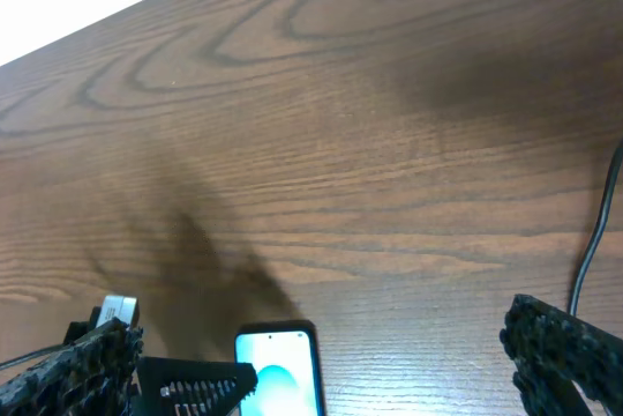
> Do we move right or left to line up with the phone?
Left.
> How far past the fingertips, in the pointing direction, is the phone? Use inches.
7 inches.
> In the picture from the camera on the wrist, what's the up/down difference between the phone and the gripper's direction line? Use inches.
7 inches down.
